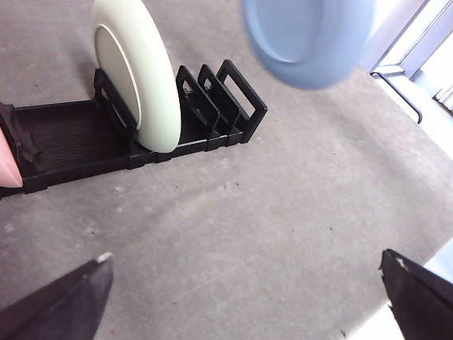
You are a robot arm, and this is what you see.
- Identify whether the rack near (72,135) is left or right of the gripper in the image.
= left
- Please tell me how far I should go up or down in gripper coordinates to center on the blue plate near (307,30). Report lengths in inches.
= 3 up
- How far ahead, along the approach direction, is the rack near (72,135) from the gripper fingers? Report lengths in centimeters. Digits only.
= 36
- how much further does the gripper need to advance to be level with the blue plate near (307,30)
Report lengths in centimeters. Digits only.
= 27
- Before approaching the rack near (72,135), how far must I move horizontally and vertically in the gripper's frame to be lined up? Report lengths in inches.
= 9 to the left / 2 down
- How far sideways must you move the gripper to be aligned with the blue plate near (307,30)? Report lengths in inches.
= 2 to the right
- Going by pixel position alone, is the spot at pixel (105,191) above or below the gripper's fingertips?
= above
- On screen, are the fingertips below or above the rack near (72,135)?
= below
